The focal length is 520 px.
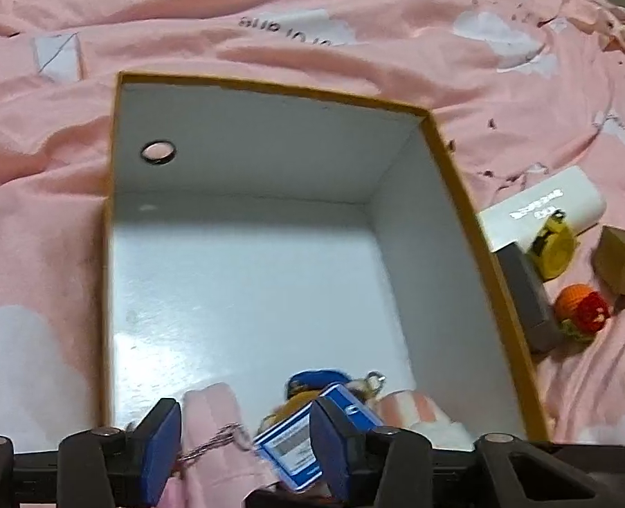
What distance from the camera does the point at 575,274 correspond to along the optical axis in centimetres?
43.0

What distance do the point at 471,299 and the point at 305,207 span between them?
0.494 ft

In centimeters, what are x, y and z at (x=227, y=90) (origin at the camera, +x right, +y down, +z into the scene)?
(-4.8, -9.5, 28.8)

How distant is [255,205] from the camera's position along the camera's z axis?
37.7 cm

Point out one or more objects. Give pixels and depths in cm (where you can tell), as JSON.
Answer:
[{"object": "yellow tape measure", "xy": [551, 243], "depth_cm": 40.9}, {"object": "blue-and-yellow toy", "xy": [312, 381]}, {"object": "white box", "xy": [548, 201], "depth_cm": 45.1}, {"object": "orange knitted toy", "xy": [582, 309], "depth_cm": 37.4}, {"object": "pink pouch", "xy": [214, 426]}, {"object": "blue card holder", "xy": [291, 447], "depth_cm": 24.0}]

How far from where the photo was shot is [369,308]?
0.361 metres

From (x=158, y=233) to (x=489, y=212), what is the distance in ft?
0.931

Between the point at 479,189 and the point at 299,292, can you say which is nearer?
the point at 299,292

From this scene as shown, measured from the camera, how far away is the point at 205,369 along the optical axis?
0.976 feet

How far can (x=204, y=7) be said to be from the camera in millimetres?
512

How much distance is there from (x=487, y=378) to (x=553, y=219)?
202 mm

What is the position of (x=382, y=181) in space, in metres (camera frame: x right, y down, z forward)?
(0.053, -0.055, 0.387)

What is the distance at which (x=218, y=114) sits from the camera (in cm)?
30.1

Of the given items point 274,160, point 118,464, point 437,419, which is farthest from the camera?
point 274,160

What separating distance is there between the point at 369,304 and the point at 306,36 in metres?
0.330

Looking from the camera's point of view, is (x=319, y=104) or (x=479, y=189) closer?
(x=319, y=104)

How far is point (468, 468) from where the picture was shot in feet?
0.297

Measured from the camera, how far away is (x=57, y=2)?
43.2 centimetres
